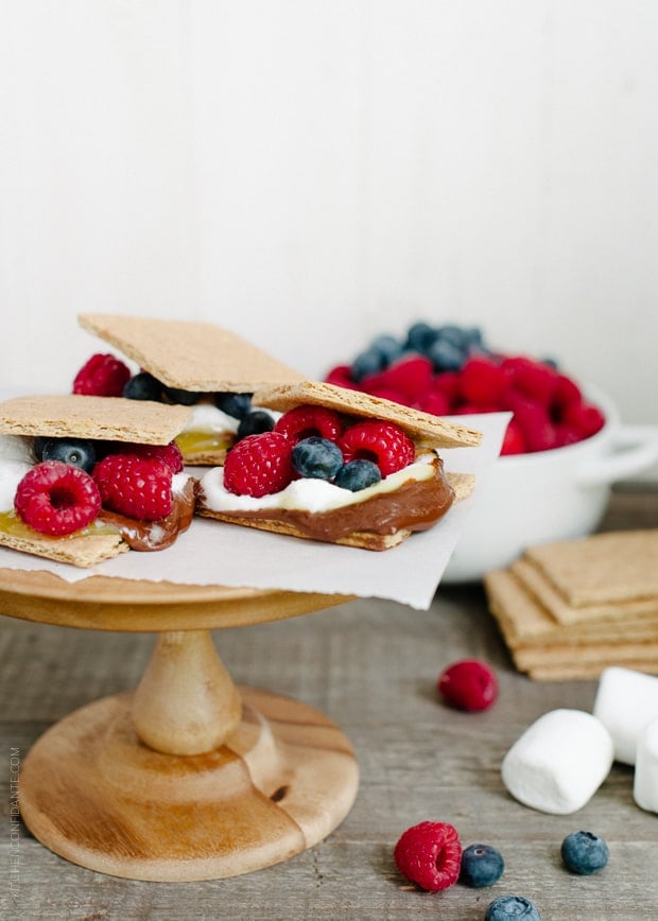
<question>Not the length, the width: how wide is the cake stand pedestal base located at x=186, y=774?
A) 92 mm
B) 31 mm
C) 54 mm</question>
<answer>A</answer>
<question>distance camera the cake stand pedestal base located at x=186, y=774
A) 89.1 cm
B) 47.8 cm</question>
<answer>B</answer>
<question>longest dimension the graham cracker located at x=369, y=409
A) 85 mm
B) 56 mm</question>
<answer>B</answer>
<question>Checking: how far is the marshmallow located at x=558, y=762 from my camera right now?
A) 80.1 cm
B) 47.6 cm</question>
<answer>B</answer>
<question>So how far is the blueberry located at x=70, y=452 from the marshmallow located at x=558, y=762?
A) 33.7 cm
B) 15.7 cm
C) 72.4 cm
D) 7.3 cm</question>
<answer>B</answer>
